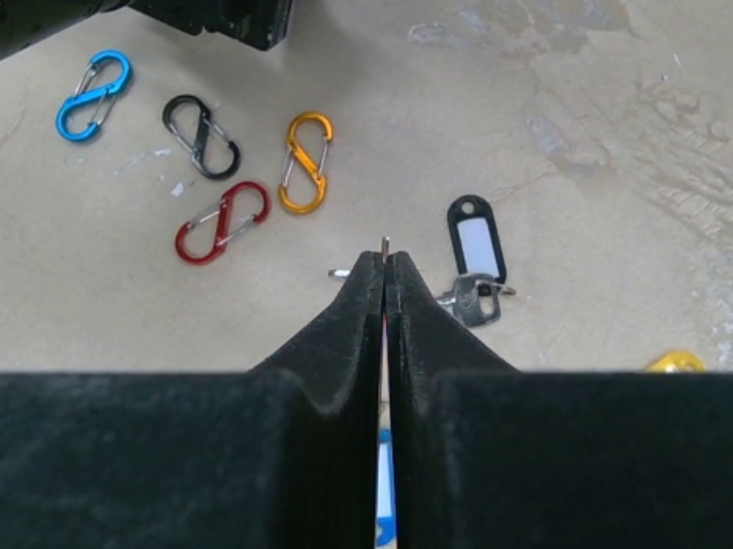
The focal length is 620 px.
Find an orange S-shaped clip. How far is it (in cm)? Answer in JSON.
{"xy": [295, 154], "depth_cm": 30.4}
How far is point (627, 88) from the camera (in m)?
0.313
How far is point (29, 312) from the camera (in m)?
0.291
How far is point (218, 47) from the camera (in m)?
0.323
